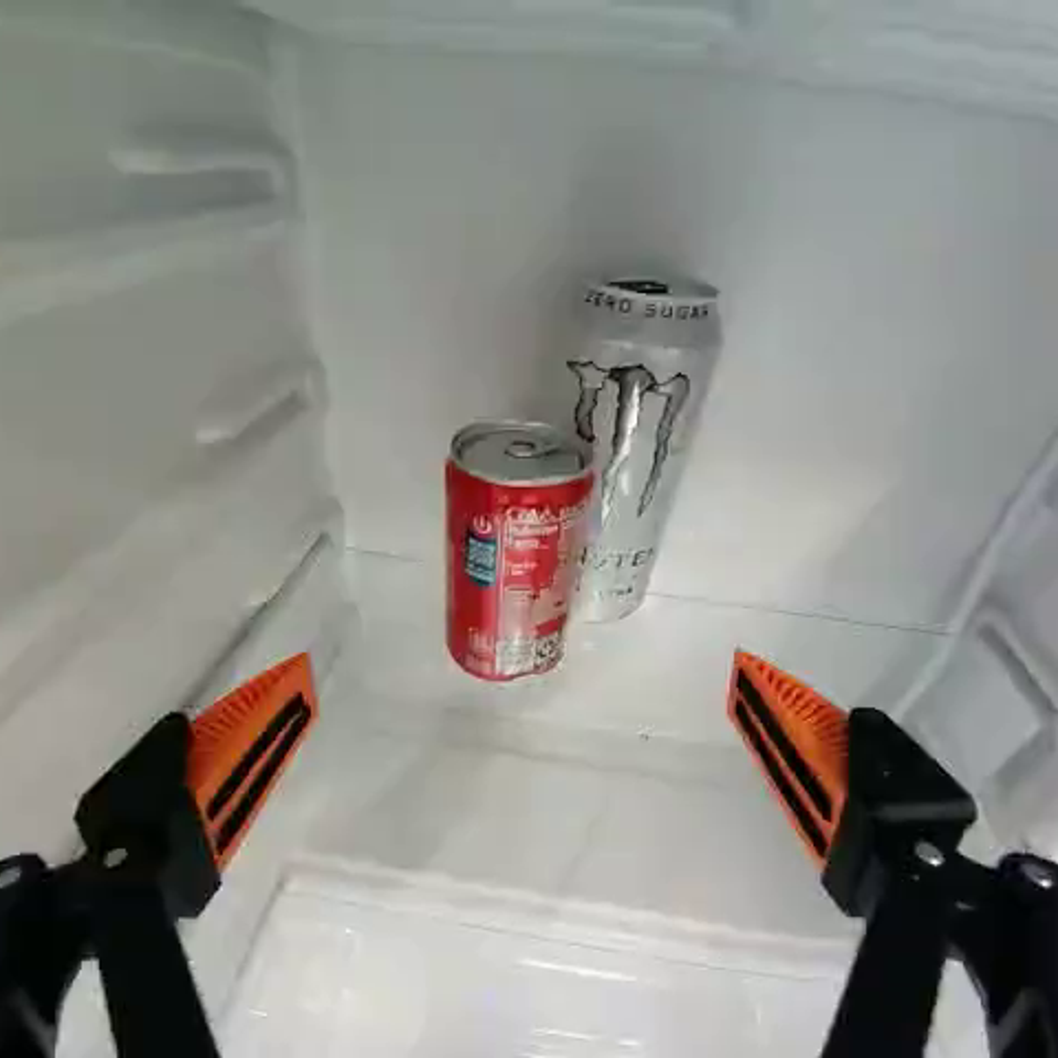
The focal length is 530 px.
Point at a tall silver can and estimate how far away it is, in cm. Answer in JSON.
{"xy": [640, 362], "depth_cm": 18.5}
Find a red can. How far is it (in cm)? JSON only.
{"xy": [519, 474], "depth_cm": 18.0}
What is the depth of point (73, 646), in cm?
15.8
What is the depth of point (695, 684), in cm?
35.7
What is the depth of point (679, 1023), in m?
0.289
